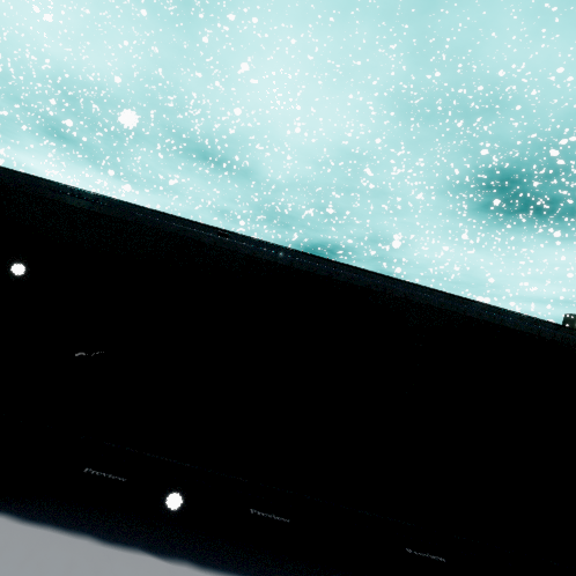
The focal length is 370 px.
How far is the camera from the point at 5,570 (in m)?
3.10

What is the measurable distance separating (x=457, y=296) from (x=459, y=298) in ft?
0.18

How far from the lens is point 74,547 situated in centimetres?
366

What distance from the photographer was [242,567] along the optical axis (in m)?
4.25

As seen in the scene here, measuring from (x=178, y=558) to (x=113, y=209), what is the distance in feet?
13.2

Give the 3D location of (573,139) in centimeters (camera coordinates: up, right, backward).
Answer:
(451, 852, -1180)

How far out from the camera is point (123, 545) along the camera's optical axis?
3936mm

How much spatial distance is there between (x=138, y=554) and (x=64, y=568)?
0.75m

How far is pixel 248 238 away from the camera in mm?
4592

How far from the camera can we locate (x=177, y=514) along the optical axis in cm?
494

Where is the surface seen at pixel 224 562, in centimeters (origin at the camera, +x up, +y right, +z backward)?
(-310, -73, -422)

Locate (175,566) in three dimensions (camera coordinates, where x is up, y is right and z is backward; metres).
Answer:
(-2.94, -1.21, -3.91)

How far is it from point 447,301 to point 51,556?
16.6ft

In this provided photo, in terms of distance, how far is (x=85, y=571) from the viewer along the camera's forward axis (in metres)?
3.38

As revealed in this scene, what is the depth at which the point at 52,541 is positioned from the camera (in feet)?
11.9

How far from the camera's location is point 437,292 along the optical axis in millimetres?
4866

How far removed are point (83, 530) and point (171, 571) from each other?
109 centimetres

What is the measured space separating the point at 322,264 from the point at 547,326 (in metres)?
2.99
